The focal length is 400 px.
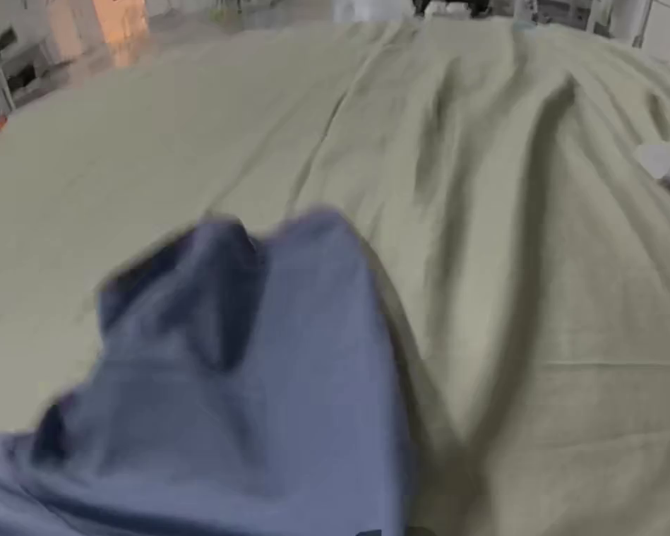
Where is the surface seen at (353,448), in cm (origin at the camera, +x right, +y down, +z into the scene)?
(0.5, 6.1, 12.7)

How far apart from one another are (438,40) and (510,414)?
556mm

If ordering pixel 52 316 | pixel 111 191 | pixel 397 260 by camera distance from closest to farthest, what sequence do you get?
1. pixel 397 260
2. pixel 52 316
3. pixel 111 191

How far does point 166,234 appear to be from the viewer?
0.819 feet

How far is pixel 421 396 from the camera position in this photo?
0.143m

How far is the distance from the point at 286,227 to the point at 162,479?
142 mm

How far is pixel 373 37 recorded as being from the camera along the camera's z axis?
55.7 cm

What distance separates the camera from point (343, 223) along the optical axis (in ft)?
0.700

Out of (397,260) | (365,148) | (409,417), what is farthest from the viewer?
(365,148)

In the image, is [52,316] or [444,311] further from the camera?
[52,316]

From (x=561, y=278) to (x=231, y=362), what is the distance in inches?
6.39

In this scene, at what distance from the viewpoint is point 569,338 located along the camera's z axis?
0.153m

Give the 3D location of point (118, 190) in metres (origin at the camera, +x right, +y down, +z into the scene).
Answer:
(-0.183, -0.073, 0.312)

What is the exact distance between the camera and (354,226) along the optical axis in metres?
0.218

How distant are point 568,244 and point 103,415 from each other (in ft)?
0.806

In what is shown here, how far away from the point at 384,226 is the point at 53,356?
0.665ft

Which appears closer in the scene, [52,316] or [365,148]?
[52,316]

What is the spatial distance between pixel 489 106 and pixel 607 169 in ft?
0.395

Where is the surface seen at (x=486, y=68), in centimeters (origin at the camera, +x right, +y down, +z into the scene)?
(16.0, -23.9, 41.3)

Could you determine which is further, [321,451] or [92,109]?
[92,109]

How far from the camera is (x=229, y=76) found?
0.491 meters

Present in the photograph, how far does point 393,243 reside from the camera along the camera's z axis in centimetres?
20.8

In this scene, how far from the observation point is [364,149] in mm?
285
